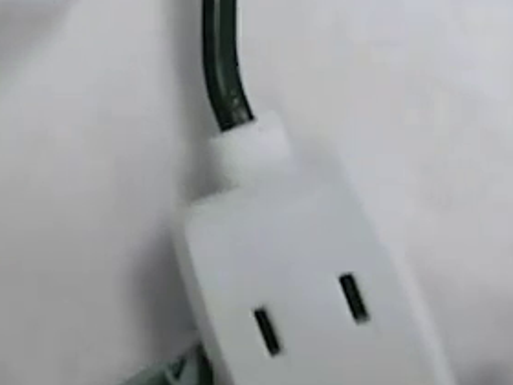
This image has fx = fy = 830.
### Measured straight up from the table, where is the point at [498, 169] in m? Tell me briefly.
Its height is 0.000 m.

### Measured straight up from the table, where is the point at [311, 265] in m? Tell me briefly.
Its height is 0.016 m.

